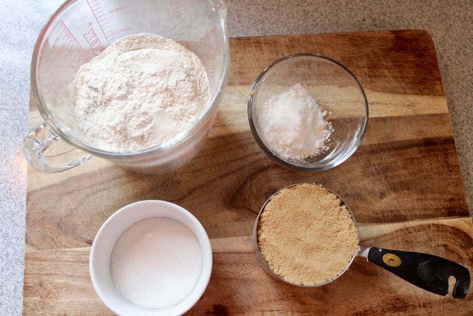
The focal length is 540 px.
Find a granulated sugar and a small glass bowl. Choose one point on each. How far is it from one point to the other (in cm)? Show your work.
Granulated sugar: pixel (156, 263), depth ≈ 44.8 cm
Small glass bowl: pixel (325, 95), depth ≈ 49.9 cm
Difference across the image ≈ 20.7 cm
Depth difference = 49.9 - 44.8 = 5.1 cm
Straight-line distance = sqrt(difference across the image^2 + depth difference^2) = sqrt(20.7^2 + 5.1^2) = 21.3 cm
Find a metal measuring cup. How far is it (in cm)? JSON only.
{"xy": [392, 263], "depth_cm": 44.9}
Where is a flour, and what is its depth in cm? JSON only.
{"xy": [139, 93], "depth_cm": 41.2}
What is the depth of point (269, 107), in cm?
49.1
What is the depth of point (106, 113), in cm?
41.4
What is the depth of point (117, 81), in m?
0.413
